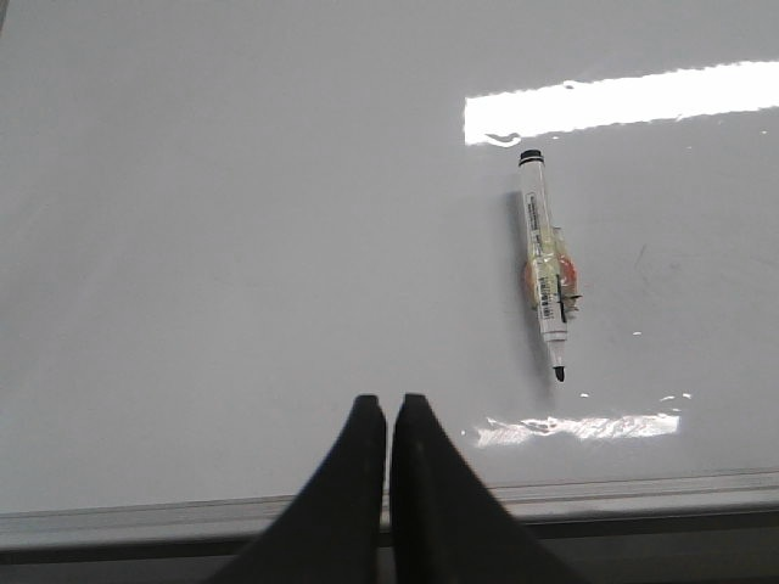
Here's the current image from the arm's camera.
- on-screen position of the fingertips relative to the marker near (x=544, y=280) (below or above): Below
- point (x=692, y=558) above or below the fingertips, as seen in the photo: Below
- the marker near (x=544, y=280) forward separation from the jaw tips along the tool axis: 21.4 centimetres
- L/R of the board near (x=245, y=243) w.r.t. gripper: Left
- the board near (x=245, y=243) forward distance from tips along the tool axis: 27.1 centimetres
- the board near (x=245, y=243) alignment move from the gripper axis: Left by 8.9 centimetres, then down by 4.9 centimetres
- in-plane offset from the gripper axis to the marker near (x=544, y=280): Right by 9.0 centimetres, then down by 5.3 centimetres
